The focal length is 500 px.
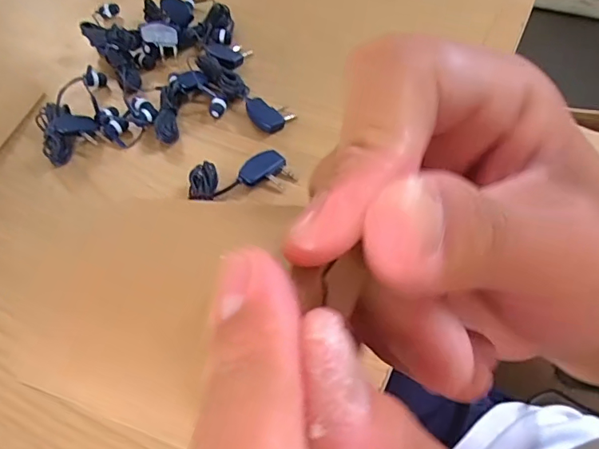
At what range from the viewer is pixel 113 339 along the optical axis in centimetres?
28.9

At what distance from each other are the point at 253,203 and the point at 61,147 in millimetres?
151

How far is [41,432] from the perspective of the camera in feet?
0.842

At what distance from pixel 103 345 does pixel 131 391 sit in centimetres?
3.3

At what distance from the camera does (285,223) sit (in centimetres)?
32.9

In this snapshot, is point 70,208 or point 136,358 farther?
point 70,208

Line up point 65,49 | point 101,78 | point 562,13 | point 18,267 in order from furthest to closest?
point 562,13
point 65,49
point 101,78
point 18,267

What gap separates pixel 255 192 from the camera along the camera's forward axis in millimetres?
341

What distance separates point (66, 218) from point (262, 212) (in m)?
0.135

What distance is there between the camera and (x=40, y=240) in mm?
330

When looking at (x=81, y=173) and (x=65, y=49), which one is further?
(x=65, y=49)

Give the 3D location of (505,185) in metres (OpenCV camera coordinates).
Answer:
(0.047, -0.009, 0.113)

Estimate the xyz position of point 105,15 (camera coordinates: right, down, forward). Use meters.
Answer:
(-0.188, -0.203, 0.482)

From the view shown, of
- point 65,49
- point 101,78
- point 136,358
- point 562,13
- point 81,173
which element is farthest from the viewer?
point 562,13

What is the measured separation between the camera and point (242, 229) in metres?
0.325

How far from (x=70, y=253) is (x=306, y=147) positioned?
0.580ft

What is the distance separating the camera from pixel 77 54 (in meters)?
0.447

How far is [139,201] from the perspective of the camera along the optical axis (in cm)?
34.7

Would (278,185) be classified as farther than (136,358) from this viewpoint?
Yes

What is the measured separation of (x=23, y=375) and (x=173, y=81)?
0.807 feet

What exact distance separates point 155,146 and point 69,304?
0.134 m

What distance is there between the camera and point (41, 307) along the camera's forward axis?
298 millimetres

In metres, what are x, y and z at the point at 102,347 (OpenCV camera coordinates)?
(-0.113, 0.070, 0.285)
